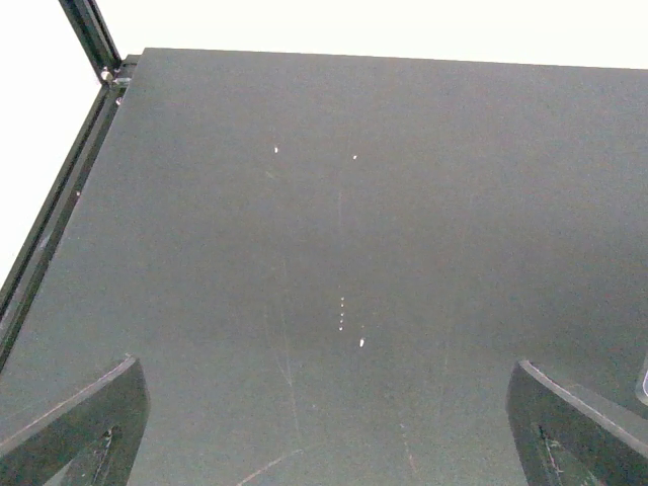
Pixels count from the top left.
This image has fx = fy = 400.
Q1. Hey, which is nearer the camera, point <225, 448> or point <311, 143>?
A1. point <225, 448>

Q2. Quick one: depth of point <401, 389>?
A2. 30.6 centimeters

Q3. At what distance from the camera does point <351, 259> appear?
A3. 36.4 centimeters

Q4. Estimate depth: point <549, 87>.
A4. 50.4 centimeters

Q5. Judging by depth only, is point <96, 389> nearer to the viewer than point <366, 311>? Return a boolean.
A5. true

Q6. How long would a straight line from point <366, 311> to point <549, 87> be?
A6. 39.8 centimeters

